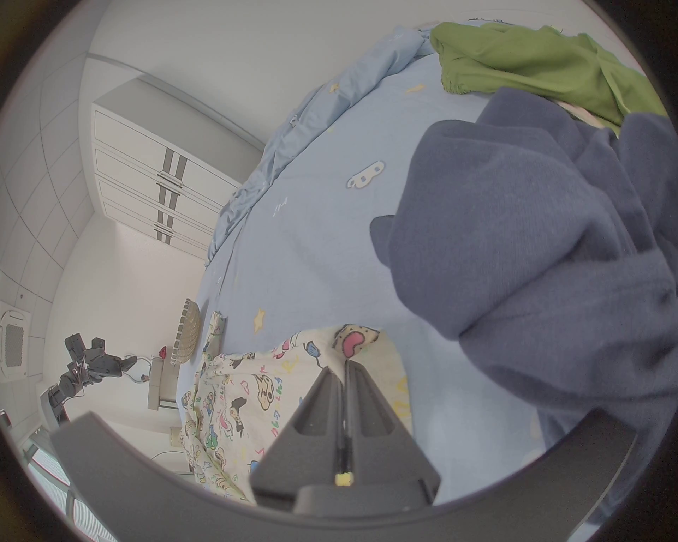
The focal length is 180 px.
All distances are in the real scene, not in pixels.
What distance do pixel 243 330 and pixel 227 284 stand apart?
250mm

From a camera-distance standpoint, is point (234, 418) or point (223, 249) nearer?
point (234, 418)

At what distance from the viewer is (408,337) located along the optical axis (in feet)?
0.329

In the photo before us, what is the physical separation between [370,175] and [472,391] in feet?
0.684

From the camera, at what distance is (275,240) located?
12.08 inches

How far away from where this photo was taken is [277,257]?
27.5cm

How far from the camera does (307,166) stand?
0.355 meters

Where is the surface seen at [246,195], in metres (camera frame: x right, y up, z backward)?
(-0.364, 0.304, -0.654)

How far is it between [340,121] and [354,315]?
0.444m

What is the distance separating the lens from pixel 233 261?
508 millimetres

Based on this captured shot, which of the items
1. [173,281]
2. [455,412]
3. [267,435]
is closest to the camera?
[455,412]

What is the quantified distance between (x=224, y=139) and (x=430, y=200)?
1.775 metres

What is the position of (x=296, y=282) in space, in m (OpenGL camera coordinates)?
(-0.049, -0.012, -0.210)

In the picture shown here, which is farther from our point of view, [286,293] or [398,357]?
[286,293]

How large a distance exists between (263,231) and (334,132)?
0.894 ft

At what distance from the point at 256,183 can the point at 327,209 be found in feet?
1.729

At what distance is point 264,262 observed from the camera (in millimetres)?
305

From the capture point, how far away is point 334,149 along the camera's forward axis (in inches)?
11.61

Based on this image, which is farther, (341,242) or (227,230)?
(227,230)

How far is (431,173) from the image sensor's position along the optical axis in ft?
0.182

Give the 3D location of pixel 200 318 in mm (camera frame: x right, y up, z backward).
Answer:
(-552, -186, -621)

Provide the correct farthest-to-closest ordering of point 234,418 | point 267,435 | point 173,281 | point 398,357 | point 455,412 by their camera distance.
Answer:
1. point 173,281
2. point 234,418
3. point 267,435
4. point 398,357
5. point 455,412

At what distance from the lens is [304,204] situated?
0.281 metres
